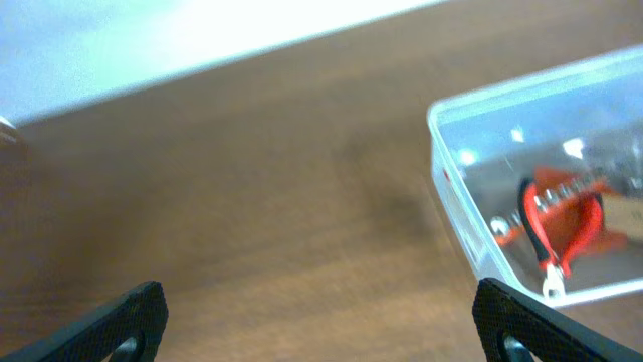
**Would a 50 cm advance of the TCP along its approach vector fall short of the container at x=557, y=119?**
no

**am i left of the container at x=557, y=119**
yes

